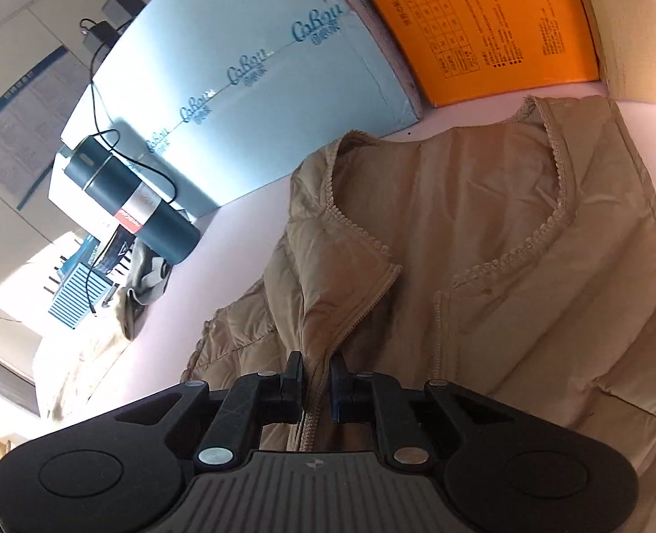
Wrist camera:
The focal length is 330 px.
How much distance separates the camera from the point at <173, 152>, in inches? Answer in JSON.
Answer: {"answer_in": 15.7}
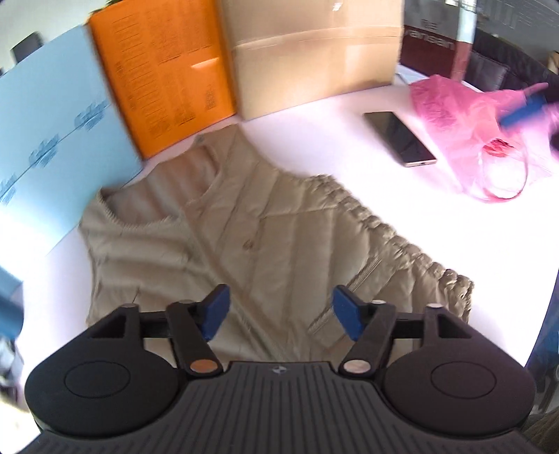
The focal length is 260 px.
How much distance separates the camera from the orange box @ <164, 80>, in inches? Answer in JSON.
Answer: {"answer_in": 14.2}
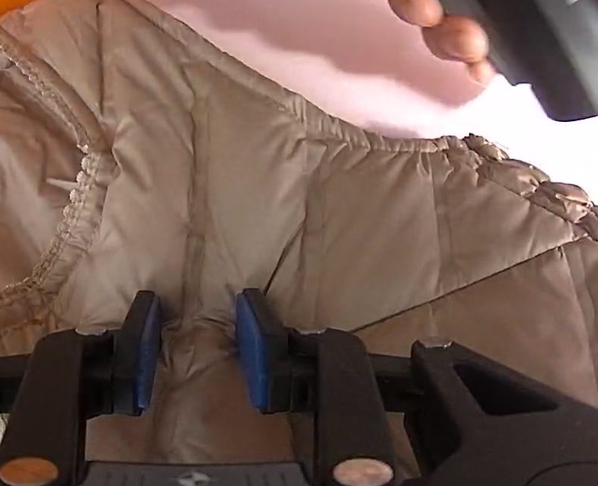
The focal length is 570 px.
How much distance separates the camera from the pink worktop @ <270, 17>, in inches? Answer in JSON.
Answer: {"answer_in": 9.5}
